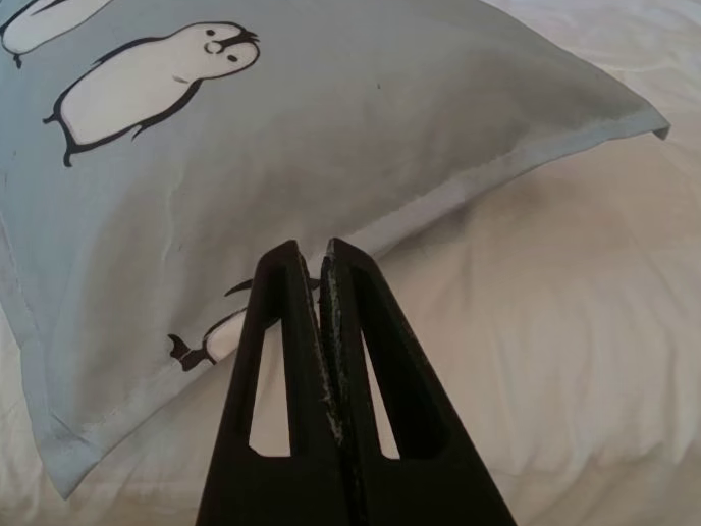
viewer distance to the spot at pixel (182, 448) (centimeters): 33.9
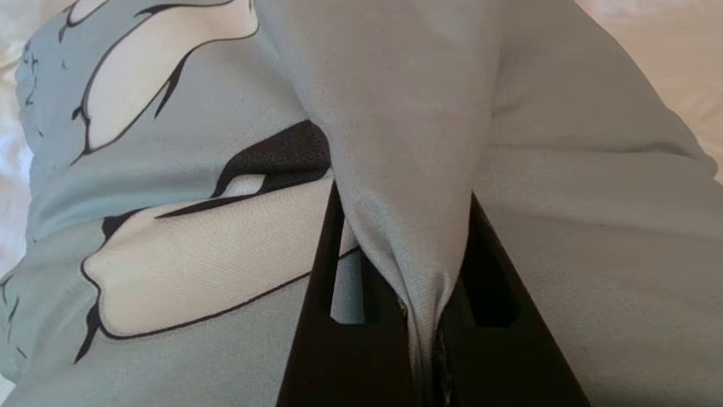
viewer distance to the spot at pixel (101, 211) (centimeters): 17.3
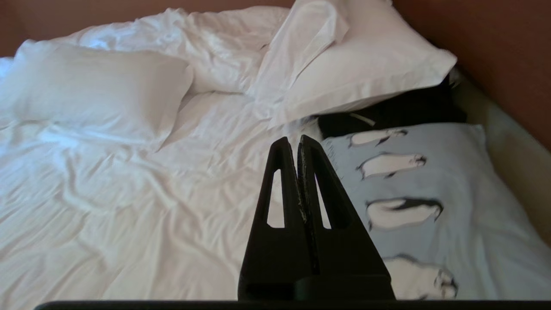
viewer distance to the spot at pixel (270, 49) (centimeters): 103.0
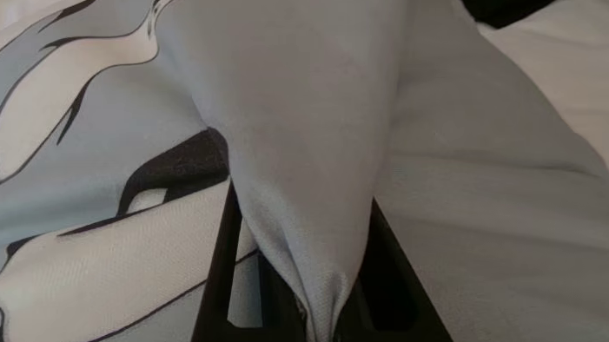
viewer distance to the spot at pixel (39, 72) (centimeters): 21.3
